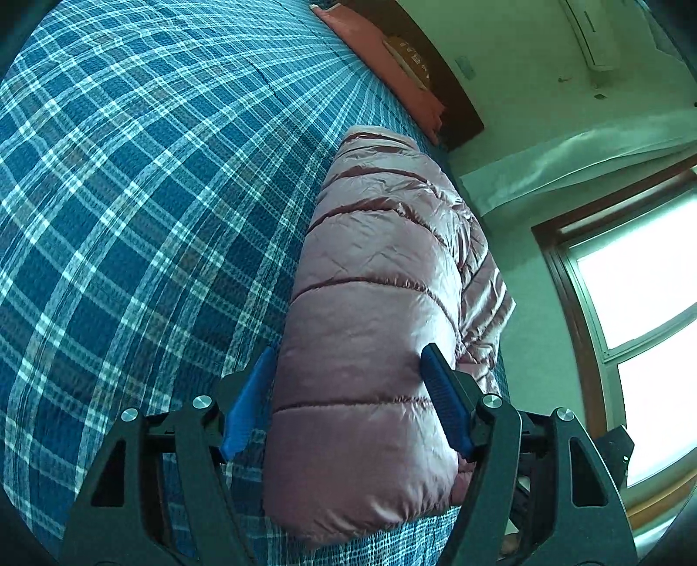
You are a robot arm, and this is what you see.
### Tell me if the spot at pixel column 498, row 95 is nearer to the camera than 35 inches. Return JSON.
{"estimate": false}

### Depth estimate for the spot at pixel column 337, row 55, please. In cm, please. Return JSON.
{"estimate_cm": 59.2}

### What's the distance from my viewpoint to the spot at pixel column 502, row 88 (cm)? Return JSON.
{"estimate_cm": 136.1}

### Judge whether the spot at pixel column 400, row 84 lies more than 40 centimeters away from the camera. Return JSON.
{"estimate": true}

